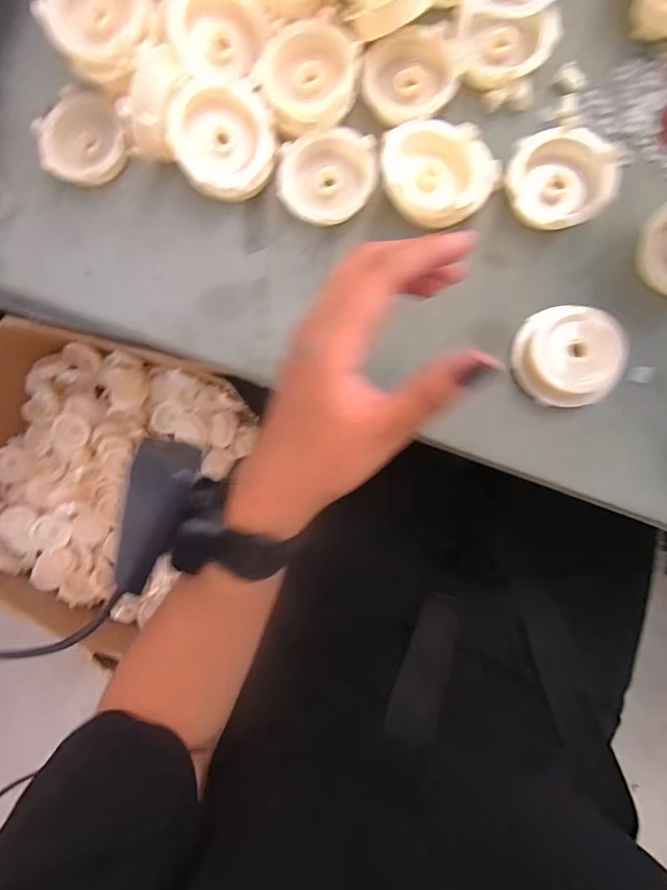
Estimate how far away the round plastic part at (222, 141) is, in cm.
26.5
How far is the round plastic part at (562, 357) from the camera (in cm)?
24.8
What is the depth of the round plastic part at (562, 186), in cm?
25.9
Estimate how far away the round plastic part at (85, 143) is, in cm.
29.0
